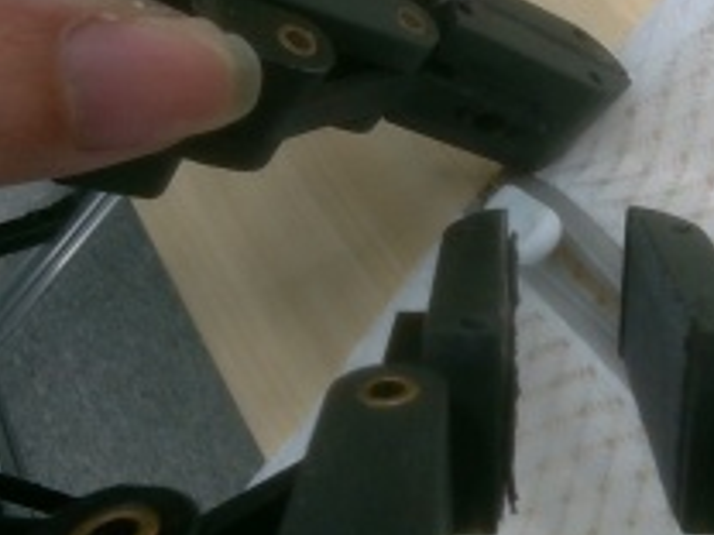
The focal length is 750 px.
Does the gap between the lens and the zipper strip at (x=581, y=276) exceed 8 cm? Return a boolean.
True
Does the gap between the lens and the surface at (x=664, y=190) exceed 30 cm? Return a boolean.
False
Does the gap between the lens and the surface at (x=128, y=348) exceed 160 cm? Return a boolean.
False
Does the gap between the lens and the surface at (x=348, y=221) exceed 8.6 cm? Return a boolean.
True
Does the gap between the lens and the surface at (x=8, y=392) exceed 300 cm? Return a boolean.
False
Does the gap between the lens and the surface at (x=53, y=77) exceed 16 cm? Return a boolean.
False
